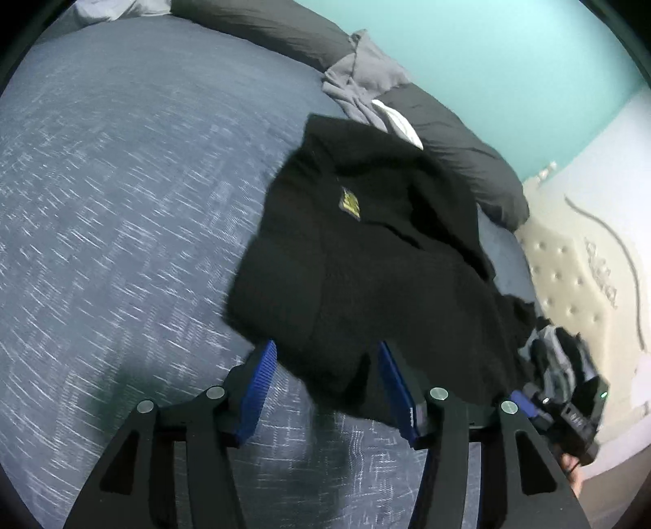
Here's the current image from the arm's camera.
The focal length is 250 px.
Measure how much further back point (190, 151) is relative to point (194, 346). (in cm)
Answer: About 5.4 cm
Is point (279, 119) or is point (360, 195) the farther one from the camera?
Answer: Point (279, 119)
Which is closest to the camera between point (236, 215) and point (125, 210)?
Answer: Point (125, 210)
Tell me how far into the scene point (143, 165) sits, measured from the camera. (in cm)
Answer: About 12.9 cm
Distance, point (143, 165) to point (360, 195) in cm?
Answer: About 20.0 cm
What's the as-the-crow-flies distance from point (125, 210) to point (194, 346) in cm?
Answer: About 9.2 cm
